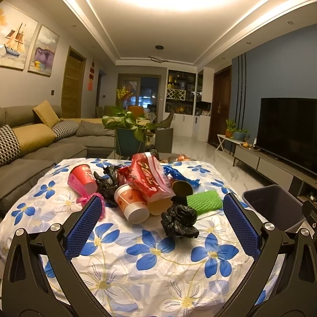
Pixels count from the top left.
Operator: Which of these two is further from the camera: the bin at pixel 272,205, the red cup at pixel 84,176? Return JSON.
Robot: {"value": "bin"}
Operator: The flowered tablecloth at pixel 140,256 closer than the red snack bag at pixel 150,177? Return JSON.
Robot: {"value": true}
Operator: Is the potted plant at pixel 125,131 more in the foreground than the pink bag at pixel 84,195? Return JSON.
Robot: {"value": false}
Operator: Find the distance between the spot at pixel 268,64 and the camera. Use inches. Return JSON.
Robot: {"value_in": 64.2}
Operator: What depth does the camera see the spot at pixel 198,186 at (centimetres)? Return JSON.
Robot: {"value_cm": 46.7}
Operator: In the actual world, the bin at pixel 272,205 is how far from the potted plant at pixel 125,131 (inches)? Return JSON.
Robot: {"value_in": 31.5}
